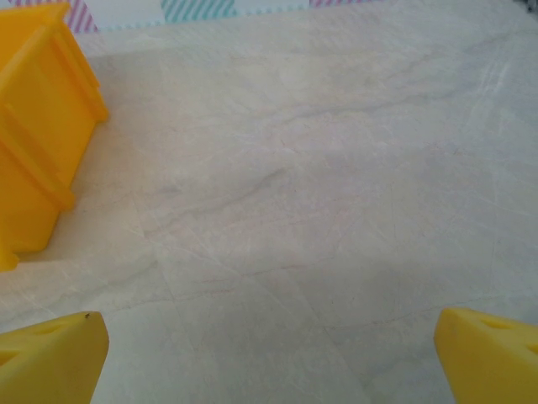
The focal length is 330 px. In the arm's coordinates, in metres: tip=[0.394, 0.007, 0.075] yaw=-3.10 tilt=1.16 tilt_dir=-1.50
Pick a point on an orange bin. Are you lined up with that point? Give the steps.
Orange bin: pixel (53, 107)
Where the gripper would land if lowered vertically: (282, 379)
Error right in the picture ≈ -0.134 m
Error up in the picture ≈ 0.145 m
Picture right, in the arm's axes = (cos(yaw), sin(yaw)) = (cos(-3.10), sin(-3.10)) = (-0.999, -0.042)
Picture up, in the arm's axes = (-sin(yaw), cos(yaw)) = (0.042, -0.999)
Move = error right × picture right + error up × picture up = -0.134 × (-0.999, -0.042) + 0.145 × (0.042, -0.999) = (0.140, -0.139) m
Goal = tip + move = (0.394, 0.007) + (0.140, -0.139) = (0.534, -0.132) m
Length of the move = √(0.140² + (-0.139)²) = 0.197 m
Lined up (within 0.02 m)? 0.197 ≥ 0.02, so no
